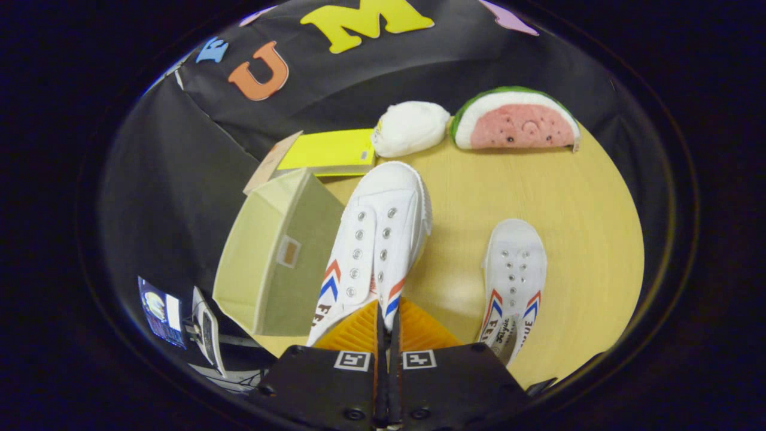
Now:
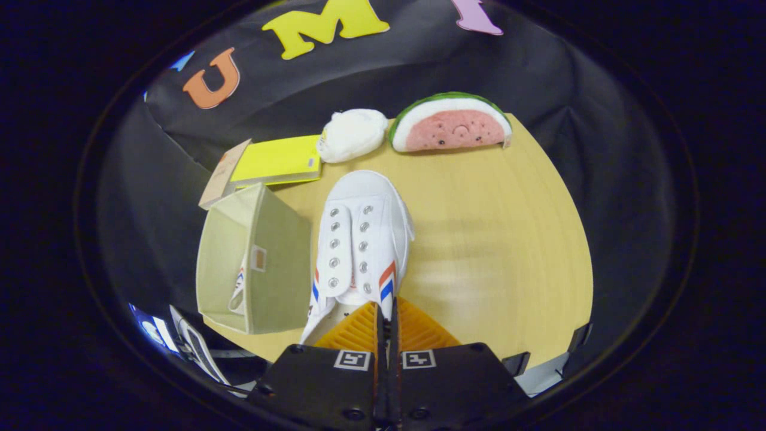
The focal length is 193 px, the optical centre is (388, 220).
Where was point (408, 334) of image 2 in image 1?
on the gripper
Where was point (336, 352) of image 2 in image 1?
on the gripper
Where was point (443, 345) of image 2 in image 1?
on the gripper
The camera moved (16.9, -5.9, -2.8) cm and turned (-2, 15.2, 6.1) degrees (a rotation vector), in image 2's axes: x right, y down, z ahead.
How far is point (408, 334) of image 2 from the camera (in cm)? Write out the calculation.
Match in image 1: it moves with the camera, so can't triangulate
Depth by eye ≈ 8.7 cm
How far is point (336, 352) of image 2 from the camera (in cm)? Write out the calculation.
Match in image 1: it moves with the camera, so can't triangulate
Depth by eye ≈ 6.1 cm
